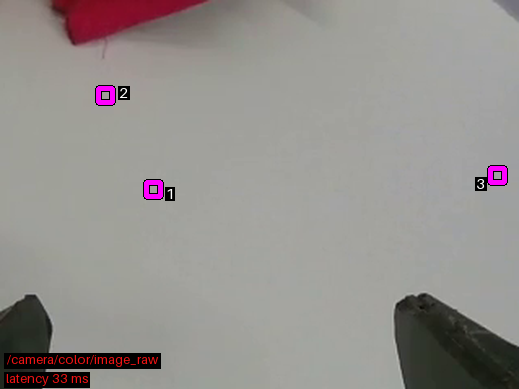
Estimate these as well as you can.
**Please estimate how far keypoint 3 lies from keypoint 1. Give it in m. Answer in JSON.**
{"estimate_m": 0.305}

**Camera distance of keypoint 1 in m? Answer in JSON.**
{"estimate_m": 0.299}

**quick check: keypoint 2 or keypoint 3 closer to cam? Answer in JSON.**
{"estimate": "keypoint 2"}

